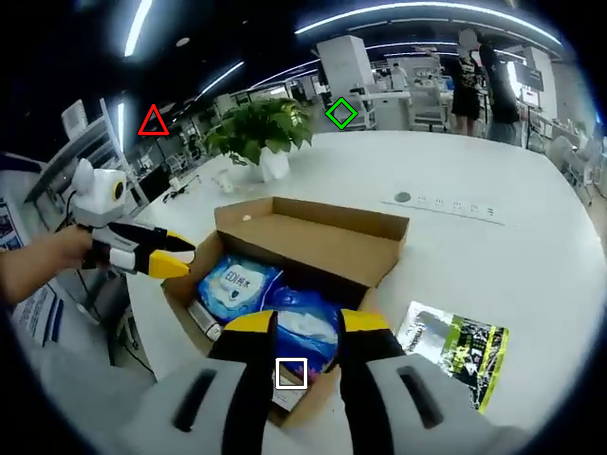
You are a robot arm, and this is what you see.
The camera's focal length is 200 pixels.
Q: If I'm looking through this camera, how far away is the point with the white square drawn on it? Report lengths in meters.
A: 0.2 m
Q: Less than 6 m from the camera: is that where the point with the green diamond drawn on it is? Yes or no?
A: yes
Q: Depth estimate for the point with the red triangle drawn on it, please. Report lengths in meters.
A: 4.4 m
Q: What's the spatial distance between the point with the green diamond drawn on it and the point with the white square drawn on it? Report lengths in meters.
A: 3.0 m
